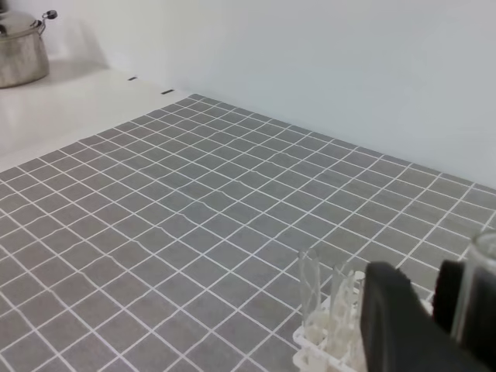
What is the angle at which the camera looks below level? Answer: 31 degrees
